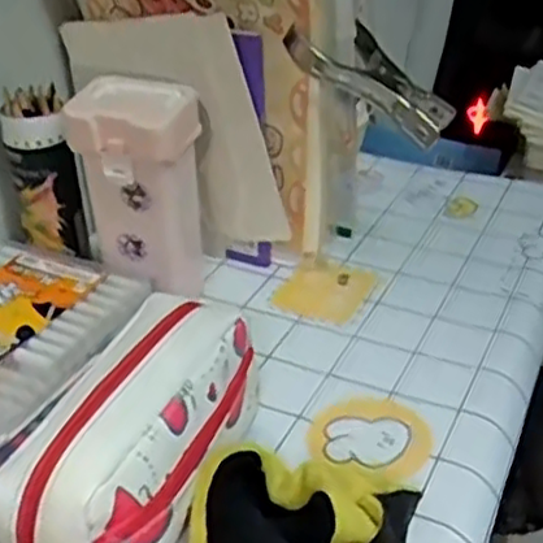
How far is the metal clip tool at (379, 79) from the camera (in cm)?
63.2
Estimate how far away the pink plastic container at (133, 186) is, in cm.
61.9
